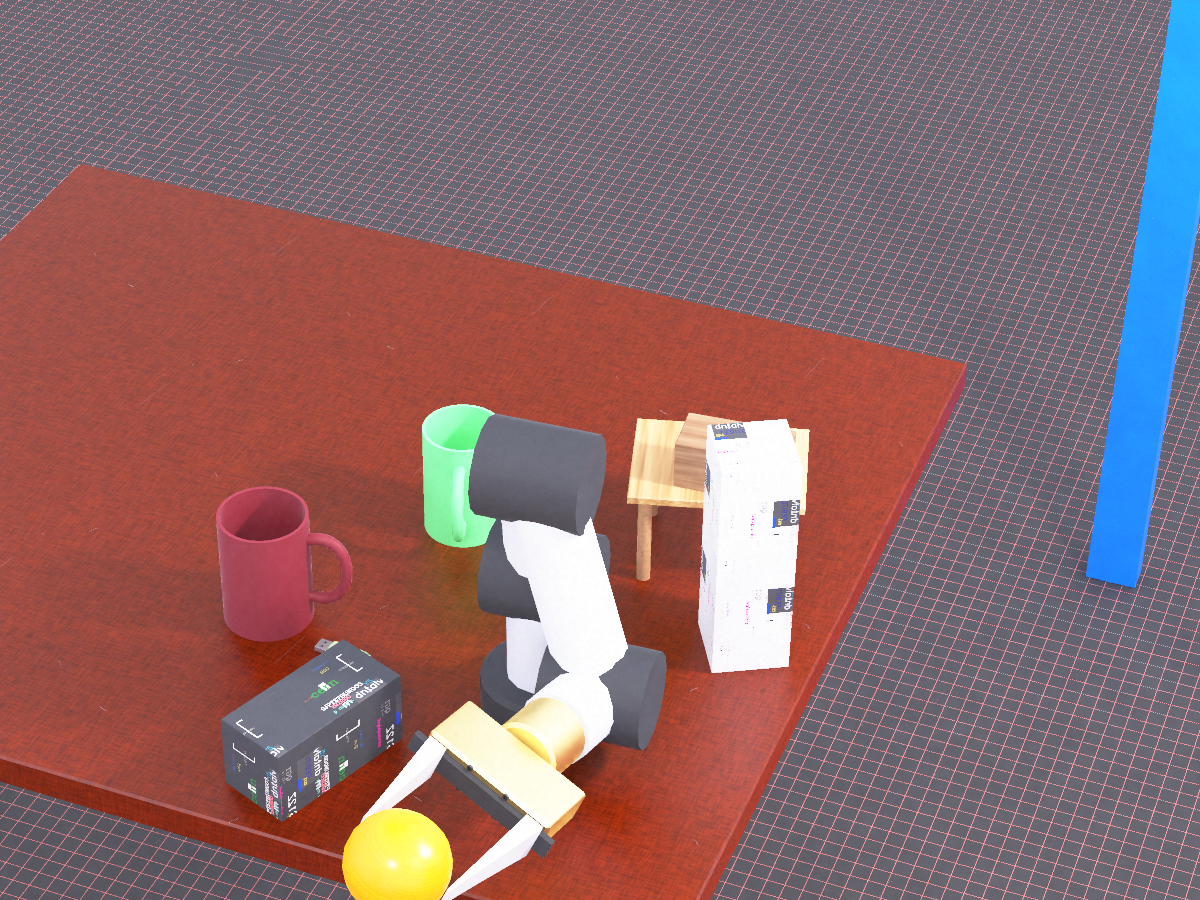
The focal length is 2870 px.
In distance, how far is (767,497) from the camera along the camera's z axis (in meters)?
2.268

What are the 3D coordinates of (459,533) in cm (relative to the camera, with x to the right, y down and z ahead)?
(-12.0, 7.1, 244.7)

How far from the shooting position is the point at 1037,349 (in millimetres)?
4076

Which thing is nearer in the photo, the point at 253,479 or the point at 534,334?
the point at 253,479

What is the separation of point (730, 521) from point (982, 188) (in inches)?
88.56

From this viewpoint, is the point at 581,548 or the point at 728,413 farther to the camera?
the point at 728,413

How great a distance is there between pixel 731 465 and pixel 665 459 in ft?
0.658

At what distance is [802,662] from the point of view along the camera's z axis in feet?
7.823

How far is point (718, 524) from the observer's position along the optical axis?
7.486 ft

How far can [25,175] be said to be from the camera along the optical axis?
14.475 ft

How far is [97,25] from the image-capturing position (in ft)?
15.749

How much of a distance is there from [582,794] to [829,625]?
37.7 cm

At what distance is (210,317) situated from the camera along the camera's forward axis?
2.780m

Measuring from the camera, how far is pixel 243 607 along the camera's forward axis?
2.378 metres

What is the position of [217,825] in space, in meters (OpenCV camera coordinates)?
(-0.296, 0.291, 2.227)

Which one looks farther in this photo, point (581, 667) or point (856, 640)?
point (856, 640)

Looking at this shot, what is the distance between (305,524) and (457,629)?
0.530 feet
